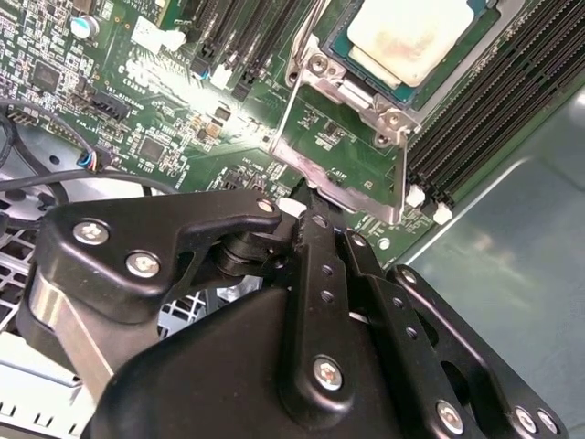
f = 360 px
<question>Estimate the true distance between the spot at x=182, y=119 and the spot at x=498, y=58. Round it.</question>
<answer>Straight line: 6 inches.</answer>
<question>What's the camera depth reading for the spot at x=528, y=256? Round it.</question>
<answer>Close to 7 inches.</answer>
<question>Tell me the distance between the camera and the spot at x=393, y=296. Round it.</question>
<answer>4 inches or so.</answer>
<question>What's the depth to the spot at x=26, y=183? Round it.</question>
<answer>That's 7 inches.</answer>
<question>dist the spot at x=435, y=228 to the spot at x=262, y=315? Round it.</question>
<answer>About 7 inches.</answer>
